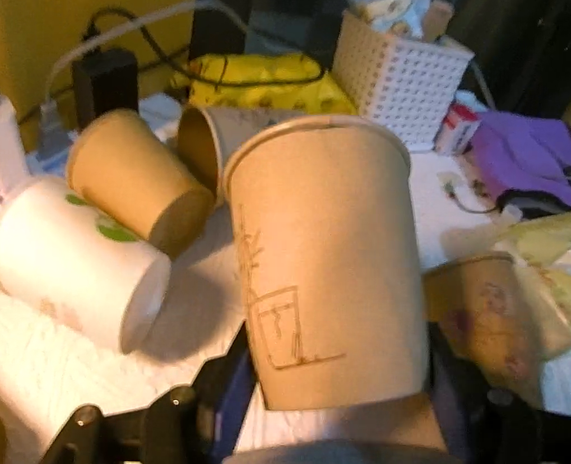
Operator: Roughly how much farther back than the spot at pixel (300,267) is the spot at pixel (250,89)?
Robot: The spot at pixel (250,89) is farther by 0.145 m.
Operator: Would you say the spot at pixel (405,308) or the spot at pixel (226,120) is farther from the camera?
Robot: The spot at pixel (226,120).
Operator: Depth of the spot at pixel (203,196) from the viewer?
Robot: Estimated at 0.191 m.
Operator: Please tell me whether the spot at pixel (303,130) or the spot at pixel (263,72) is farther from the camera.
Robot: The spot at pixel (263,72), by depth.
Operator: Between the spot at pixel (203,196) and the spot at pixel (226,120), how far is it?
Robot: Roughly 0.047 m in a straight line.
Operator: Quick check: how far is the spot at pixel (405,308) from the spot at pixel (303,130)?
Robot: Close to 0.062 m.
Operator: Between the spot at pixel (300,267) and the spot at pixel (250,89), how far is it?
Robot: Best guess: 0.187 m.
